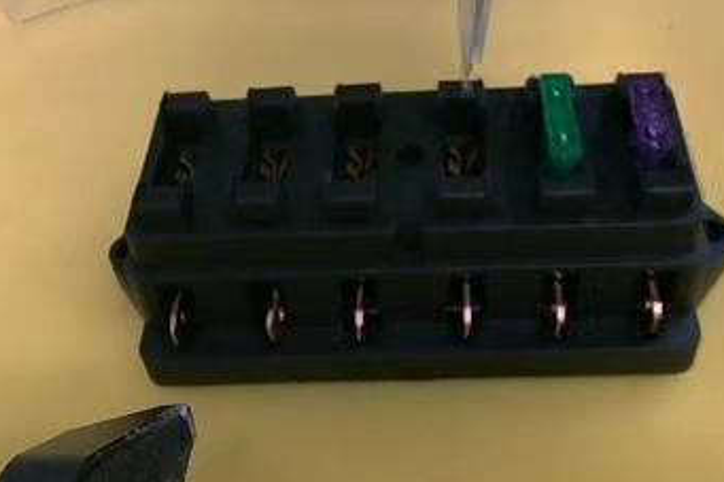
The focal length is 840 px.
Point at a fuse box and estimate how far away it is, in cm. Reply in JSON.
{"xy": [421, 241], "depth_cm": 12.8}
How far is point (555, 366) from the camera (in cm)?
13.8
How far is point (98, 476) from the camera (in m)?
0.073
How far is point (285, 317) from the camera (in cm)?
13.9
